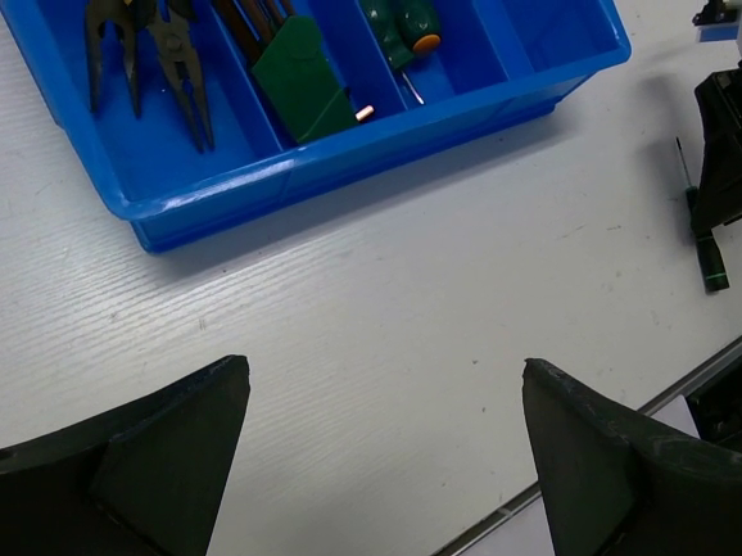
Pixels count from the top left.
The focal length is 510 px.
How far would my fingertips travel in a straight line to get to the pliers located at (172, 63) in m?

0.237 m.

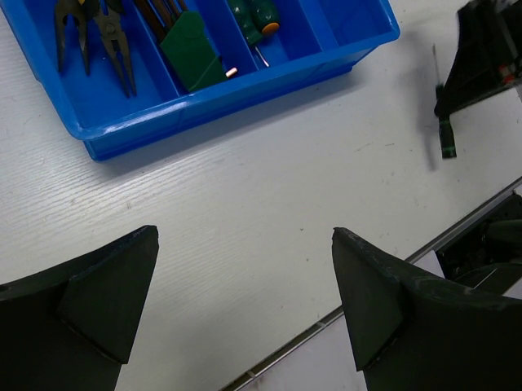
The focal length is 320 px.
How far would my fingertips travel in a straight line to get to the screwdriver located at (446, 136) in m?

0.384 m.

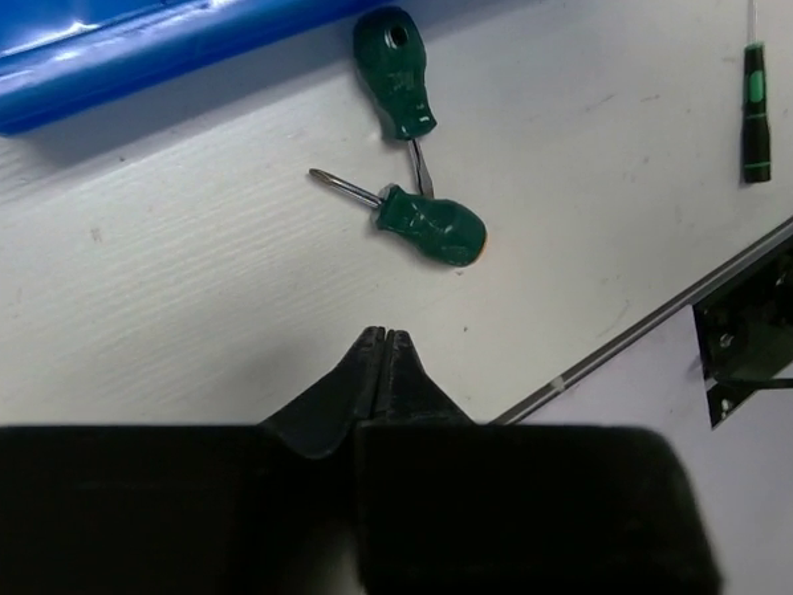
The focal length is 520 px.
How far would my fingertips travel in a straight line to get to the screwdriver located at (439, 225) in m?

0.129 m.

